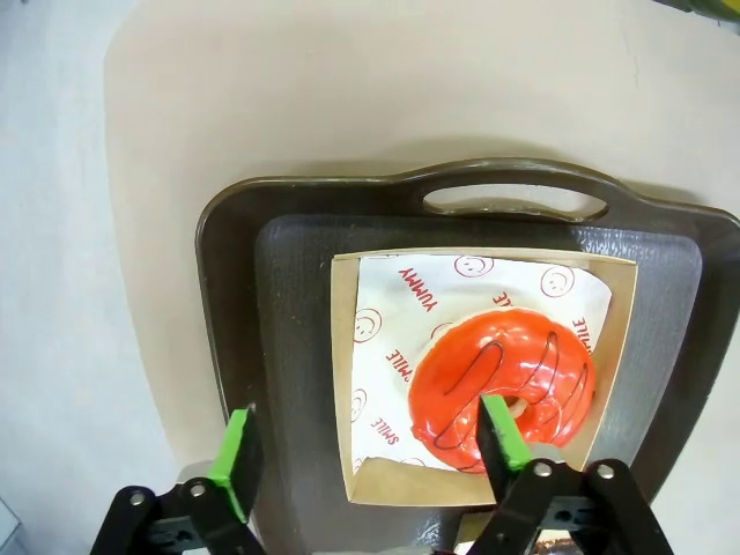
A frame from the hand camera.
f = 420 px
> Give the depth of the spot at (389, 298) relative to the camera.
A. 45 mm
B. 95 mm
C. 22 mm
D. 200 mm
D. 200 mm
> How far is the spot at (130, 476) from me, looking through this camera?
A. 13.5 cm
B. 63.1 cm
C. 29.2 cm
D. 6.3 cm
C. 29.2 cm
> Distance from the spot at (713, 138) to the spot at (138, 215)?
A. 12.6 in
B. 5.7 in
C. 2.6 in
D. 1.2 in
A. 12.6 in
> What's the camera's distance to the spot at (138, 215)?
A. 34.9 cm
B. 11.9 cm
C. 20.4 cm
C. 20.4 cm
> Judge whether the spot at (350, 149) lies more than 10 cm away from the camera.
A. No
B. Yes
B. Yes
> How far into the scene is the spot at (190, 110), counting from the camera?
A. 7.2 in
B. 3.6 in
A. 7.2 in
